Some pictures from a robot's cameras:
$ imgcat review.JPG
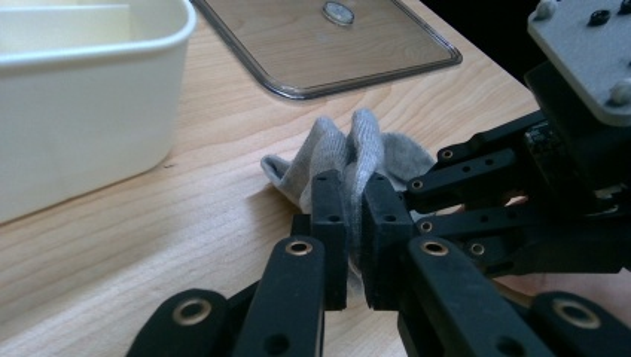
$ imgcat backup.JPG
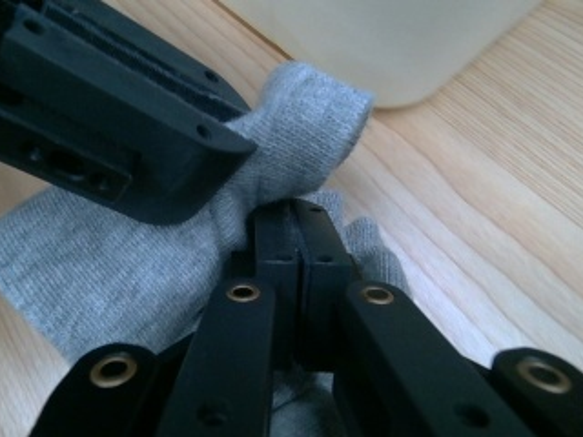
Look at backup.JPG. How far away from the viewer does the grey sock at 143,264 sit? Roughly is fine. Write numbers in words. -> seventy-nine millimetres
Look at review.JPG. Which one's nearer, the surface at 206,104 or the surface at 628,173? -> the surface at 628,173
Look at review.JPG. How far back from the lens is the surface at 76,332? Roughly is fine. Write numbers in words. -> one hundred fourteen millimetres
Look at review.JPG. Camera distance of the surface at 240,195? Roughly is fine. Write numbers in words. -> one hundred seventy-three millimetres
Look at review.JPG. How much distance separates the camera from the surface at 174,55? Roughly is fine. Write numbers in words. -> one hundred fourteen millimetres
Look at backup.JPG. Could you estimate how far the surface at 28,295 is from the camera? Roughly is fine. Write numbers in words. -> seventy millimetres
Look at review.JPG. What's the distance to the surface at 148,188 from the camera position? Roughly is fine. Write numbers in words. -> one hundred fifty-six millimetres
